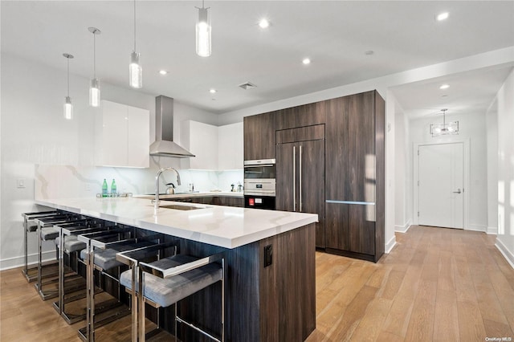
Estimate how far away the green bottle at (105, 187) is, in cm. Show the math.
Opposite edges: (104, 178), (104, 197)
True size ≈ 29.7 cm
Size in pixels = 197 − 178 = 19 px
Focal length ≈ 250 px
Distance = focal length × true size / size in pixels = 250 × 29.7 / 19 = 390.8 cm
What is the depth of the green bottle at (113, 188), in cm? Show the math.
Opposite edges: (113, 178), (113, 196)
True size ≈ 29.4 cm
Size in pixels = 196 − 178 = 18 px
Distance = focal length × true size / size in pixels = 250 × 29.4 / 18 = 408.3 cm
